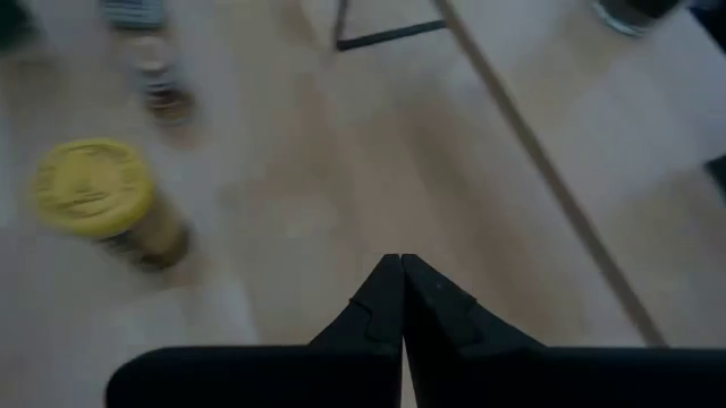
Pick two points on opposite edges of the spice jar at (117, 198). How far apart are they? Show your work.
Real span ≈ 4.4 cm
Edge pixels: (97, 240), (138, 155)
Apparent span = √((138 − 97)² + (240 − 155)²) = 94 px
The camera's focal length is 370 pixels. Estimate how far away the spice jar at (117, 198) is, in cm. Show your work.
Depth = focal length × real span ÷ apparent span = 370 × 4.4 ÷ 94 = 17.3 cm
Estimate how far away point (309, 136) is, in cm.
32.7
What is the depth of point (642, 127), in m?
0.218
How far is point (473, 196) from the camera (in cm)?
34.7
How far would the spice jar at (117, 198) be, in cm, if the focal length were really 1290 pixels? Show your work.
Depth = focal length × real span ÷ apparent span = 1290 × 4.4 ÷ 94 = 60.4 cm
